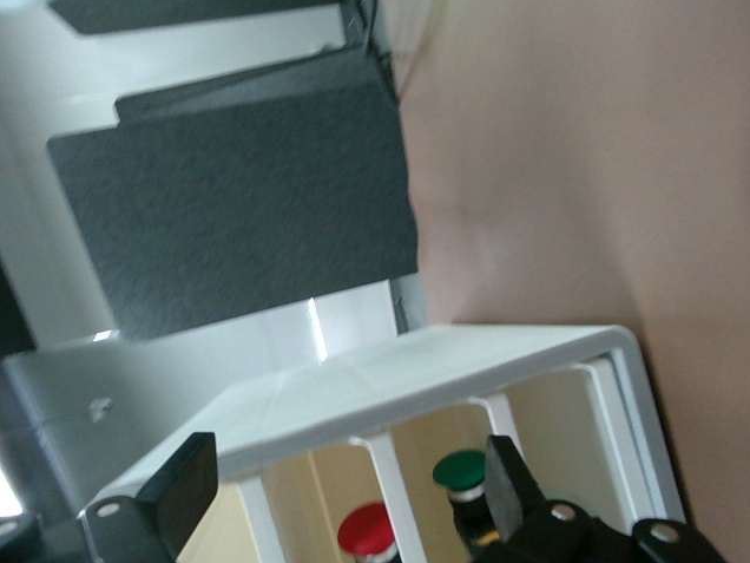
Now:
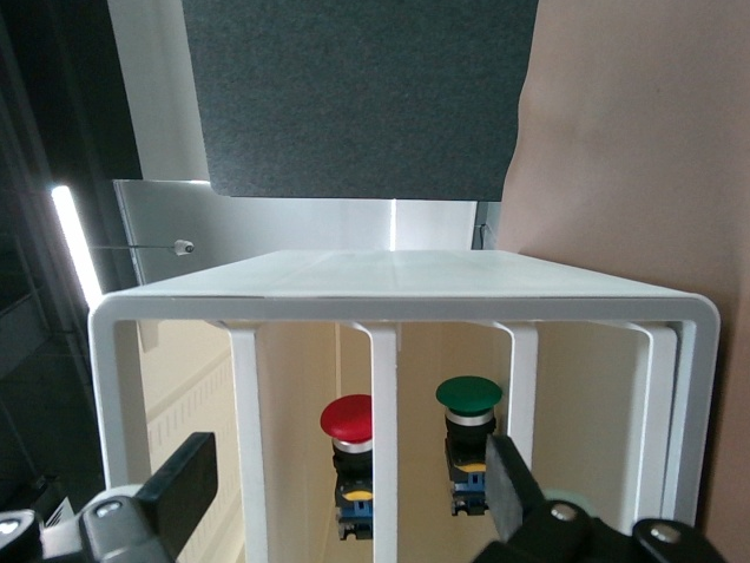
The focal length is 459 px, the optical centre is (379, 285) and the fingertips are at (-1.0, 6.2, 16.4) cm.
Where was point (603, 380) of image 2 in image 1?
[568, 417]
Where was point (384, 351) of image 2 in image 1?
[384, 455]
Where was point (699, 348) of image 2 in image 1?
[631, 367]
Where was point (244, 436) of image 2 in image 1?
out of view
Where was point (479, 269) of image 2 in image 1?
[432, 352]
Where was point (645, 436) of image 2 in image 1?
[618, 450]
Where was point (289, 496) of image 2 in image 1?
out of view
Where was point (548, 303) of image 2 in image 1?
[509, 368]
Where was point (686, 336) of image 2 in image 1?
[618, 361]
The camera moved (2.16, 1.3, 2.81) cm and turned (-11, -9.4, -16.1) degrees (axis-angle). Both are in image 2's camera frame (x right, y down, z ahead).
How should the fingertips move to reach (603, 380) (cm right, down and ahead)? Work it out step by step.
Match in image 1: (568, 417)
Lens distortion: small
Corrected for the turn = (568, 417) rotated by (11, 9.4, 16.1) degrees = (616, 391)
Shift in x = 616 - 603 = 13 px
Pixels from centre = 616 - 379 = 237 px
Depth = (focal length × move right - pixels from centre × move ahead) / shift = (459 × 2.16 - 237 × 2.81) / 13 = (991.44 - 665.97) / 13 = 325.47 / 13 = 25.0 cm
Right of the camera = (x - centre x) × depth / focal length = (603 - 379) × 25.0 / 459 = 12.2 cm
Down from the camera = (y - centre y) × depth / focal length = (380 - 285) × 25.0 / 459 = 5.2 cm
From the fingertips = (right, down, depth) - fingertips = (12.2, 5.2, 25.0) - (-1.0, 6.2, 16.4) = (13.2, -1.0, 8.6) cm
Would closing now pinch that exact spot? no
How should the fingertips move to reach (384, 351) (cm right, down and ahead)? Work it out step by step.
Match in image 1: (384, 455)
Lens distortion: small
Corrected for the turn = (384, 455) rotated by (11, 9.4, 16.1) degrees = (424, 367)
Shift in x = 424 - 384 = 40 px
Pixels from centre = 424 - 379 = 45 px
Depth = (focal length × move right - pixels from centre × move ahead) / shift = (459 × 2.16 - 45 × 2.81) / 40 = (991.44 - 126.45) / 40 = 864.99 / 40 = 21.6 cm
Right of the camera = (x - centre x) × depth / focal length = (384 - 379) × 21.6 / 459 = 0.2 cm
Down from the camera = (y - centre y) × depth / focal length = (351 - 285) × 21.6 / 459 = 3.1 cm
From the fingertips = (right, down, depth) - fingertips = (0.2, 3.1, 21.6) - (-1.0, 6.2, 16.4) = (1.2, -3.1, 5.2) cm
Would closing now pinch that exact spot? no
